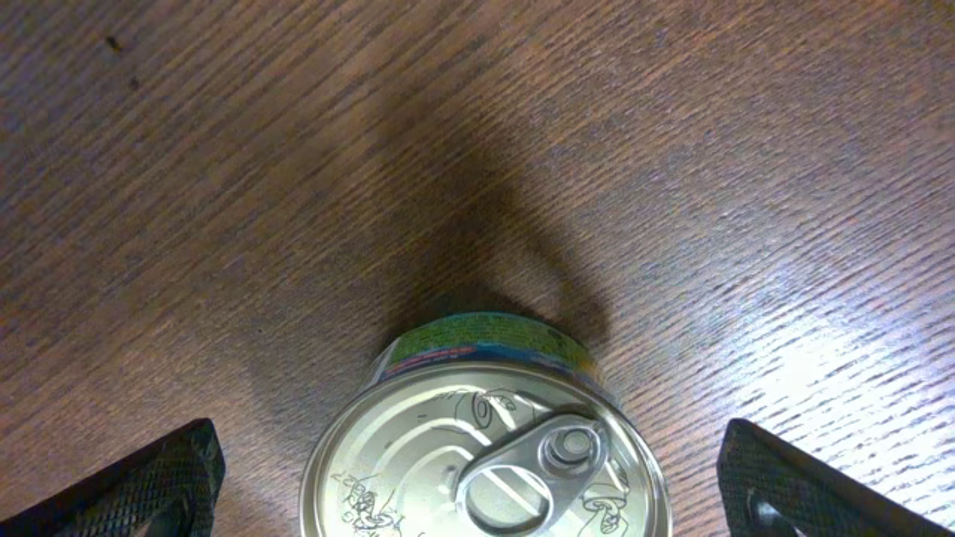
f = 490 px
Prompt: please estimate depth for the container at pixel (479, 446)
Reply in plain English.
Response: From the lens, the container is about 9.5 centimeters away.

